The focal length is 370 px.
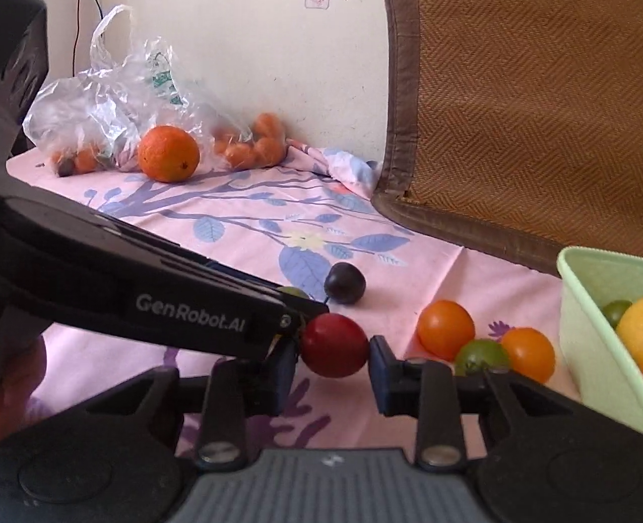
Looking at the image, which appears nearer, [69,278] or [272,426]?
[69,278]

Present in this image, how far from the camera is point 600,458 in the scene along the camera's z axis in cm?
4.4

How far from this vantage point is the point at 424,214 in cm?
34.2

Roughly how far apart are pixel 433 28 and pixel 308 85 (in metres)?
0.176

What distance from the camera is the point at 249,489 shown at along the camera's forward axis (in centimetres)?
4.8

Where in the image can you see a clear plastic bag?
(107, 99)

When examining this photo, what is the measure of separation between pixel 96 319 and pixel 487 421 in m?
0.091

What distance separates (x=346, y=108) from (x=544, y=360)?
14.40 inches

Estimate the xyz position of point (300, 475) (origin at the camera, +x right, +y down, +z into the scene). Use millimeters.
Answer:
(-3, 32, 50)

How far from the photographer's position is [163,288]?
8.0 cm

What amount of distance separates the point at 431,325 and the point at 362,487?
0.143 meters

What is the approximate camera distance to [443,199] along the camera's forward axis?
378 mm

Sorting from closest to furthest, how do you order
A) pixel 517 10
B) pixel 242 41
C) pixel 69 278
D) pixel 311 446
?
pixel 69 278, pixel 311 446, pixel 517 10, pixel 242 41

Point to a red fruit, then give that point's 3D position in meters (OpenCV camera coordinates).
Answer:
(334, 346), at (0.004, 0.029, 0.126)

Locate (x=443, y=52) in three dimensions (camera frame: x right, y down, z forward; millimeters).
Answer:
(124, -214, 329)

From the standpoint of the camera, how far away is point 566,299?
0.597 feet

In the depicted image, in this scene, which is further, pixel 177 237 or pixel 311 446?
pixel 177 237

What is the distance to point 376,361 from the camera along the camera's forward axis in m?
0.115

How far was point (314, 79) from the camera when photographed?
429mm
